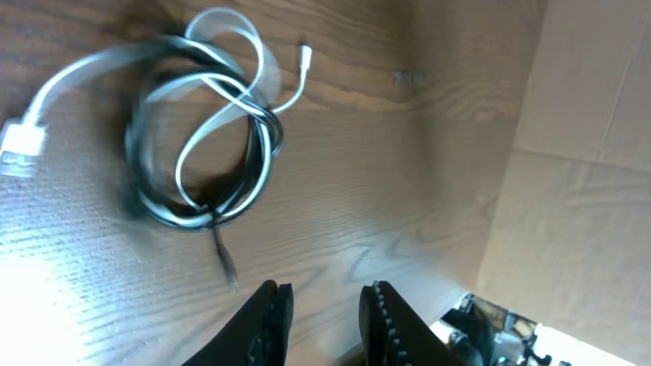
(1) From the jaws, how far left or right is the white plug at pixel 23,136?
(A) right: 0.159 meters (B) left: 0.159 meters
Solution: B
(2) Please tell me the depth of the white plug at pixel 23,136 as seen from the camera.
(A) 0.020 meters (B) 0.084 meters (C) 0.041 meters (D) 0.171 meters
Solution: D
